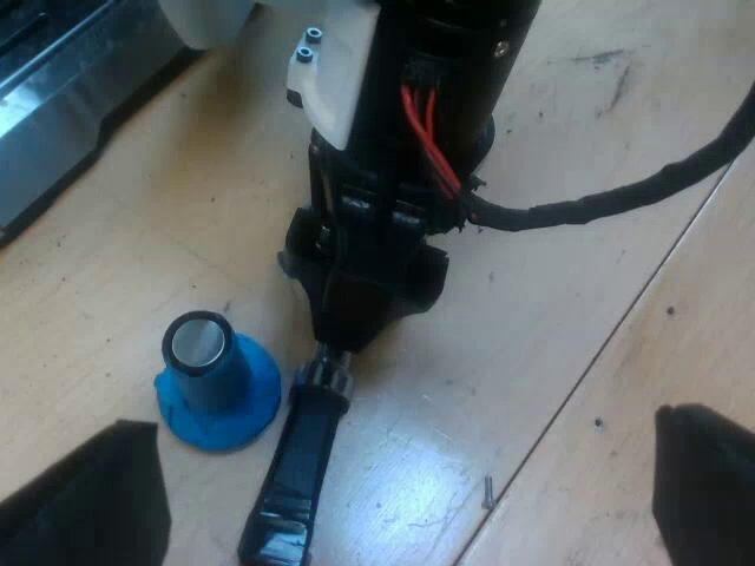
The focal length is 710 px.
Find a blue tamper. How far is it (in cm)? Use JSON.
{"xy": [217, 377], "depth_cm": 25.4}
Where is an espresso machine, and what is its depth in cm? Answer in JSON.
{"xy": [53, 106], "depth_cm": 30.3}
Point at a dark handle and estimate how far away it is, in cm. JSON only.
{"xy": [295, 472], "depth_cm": 28.1}
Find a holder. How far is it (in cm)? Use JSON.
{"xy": [227, 416], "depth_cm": 29.0}
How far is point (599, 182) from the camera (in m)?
0.373
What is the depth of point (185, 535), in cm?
29.0
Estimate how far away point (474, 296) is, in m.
0.341
